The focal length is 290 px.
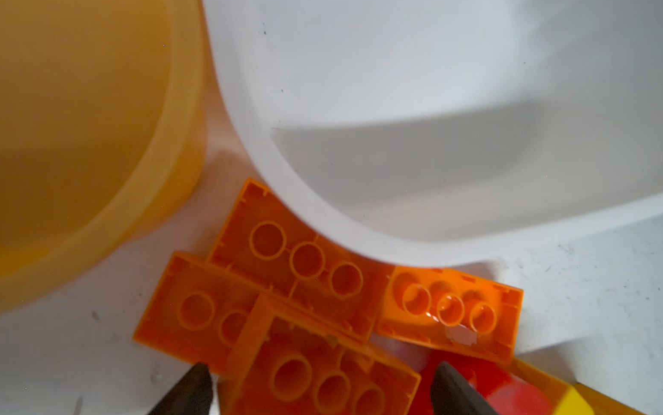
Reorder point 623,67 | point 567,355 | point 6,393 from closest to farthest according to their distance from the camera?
point 6,393, point 623,67, point 567,355

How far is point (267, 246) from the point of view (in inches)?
4.19

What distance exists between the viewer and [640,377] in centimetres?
15.9

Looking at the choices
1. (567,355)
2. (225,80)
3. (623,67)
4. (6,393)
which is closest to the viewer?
(225,80)

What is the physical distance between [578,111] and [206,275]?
0.568ft

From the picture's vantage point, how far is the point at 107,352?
0.352 ft

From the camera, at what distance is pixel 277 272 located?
0.11 meters

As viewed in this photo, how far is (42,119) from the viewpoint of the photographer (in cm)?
10.6

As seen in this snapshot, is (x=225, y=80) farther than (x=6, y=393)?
No

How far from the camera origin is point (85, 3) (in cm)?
11.2

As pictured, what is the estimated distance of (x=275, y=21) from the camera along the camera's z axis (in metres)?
0.13

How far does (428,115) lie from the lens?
0.458 ft

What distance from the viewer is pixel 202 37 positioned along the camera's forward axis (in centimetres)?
6.0

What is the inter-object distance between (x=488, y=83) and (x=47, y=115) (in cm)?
19.3

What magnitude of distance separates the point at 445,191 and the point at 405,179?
0.072 feet

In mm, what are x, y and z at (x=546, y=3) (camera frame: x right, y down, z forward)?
(104, -92, 145)

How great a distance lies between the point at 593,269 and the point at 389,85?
14.1 cm

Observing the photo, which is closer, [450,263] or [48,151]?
[450,263]

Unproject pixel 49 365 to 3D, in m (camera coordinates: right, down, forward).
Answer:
(-0.106, 0.055, 0.103)

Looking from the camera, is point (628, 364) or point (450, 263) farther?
point (628, 364)

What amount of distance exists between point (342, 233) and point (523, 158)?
13.0 cm

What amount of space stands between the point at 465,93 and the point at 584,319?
0.12 metres

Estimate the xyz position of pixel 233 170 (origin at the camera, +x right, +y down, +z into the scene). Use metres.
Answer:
(-0.042, -0.015, 0.122)
